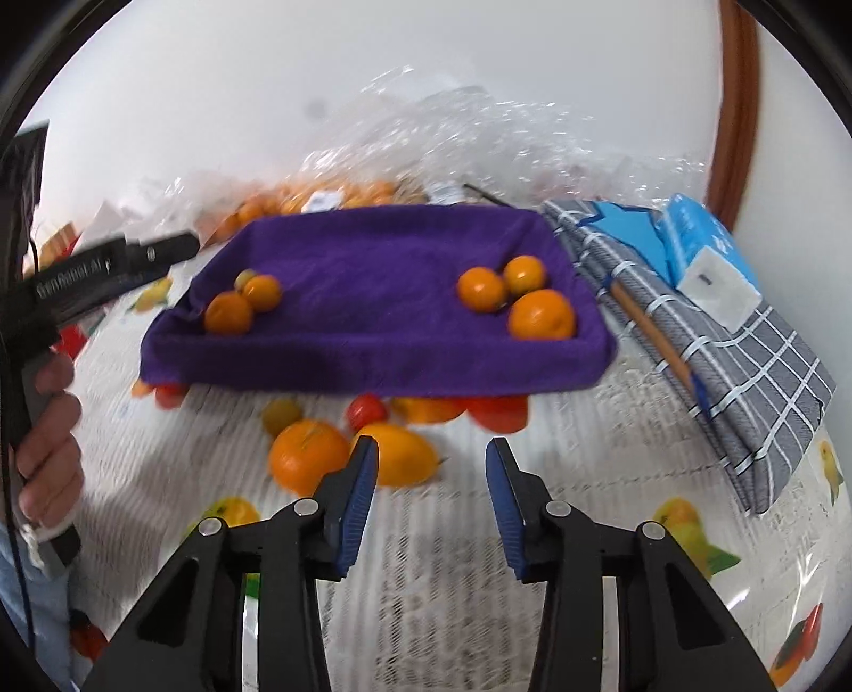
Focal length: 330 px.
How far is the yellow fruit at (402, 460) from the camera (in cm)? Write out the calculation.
Real span ≈ 3.5 cm
Edges: (380, 422), (417, 485)
Span in the image = √((417 - 380)² + (485 - 422)²) = 73 px
Distance = focal length · real span / span in the image = 330 · 3.5 / 73 = 15.8 cm
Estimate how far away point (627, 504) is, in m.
0.14
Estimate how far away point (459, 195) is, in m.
0.35
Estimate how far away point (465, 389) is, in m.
0.19
